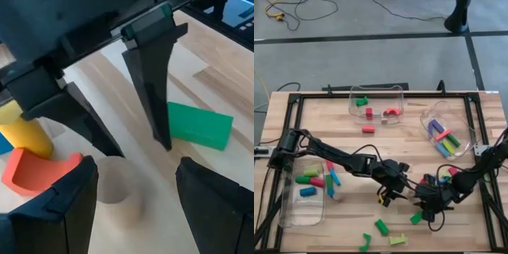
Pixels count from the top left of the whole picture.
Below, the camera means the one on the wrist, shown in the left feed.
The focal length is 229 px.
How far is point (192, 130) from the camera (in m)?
0.20
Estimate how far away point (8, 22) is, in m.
0.07
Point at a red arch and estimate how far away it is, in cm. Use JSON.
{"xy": [38, 170], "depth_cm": 19.0}
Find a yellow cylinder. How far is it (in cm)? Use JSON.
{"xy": [17, 128], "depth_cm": 17.4}
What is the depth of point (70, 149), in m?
0.22
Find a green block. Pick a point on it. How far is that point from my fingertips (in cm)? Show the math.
Where the fingertips would meet: at (136, 169), depth ≈ 11.0 cm
Green block: at (199, 125), depth ≈ 19.6 cm
Ahead = object depth − fingertip depth = 19.6 − 11.0 = 8.6 cm
Right of the fingertips ≈ 6.2 cm
Down from the fingertips ≈ -2.3 cm
Straight-line distance = √(ahead² + right² + down²) = √(8.6² + 6.2² + (-2.3)²) = 10.8 cm
